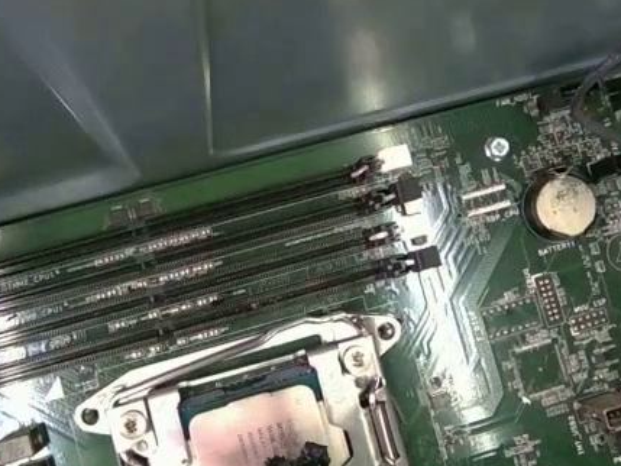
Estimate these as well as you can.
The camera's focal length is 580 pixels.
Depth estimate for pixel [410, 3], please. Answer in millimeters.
105 mm.
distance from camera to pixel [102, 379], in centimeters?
16.8 cm.
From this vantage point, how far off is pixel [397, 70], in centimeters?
14.3 cm.
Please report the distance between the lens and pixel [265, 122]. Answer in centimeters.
15.3 cm.
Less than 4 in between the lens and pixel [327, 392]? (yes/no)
No.
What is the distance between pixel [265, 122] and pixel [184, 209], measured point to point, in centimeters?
4.1 cm.
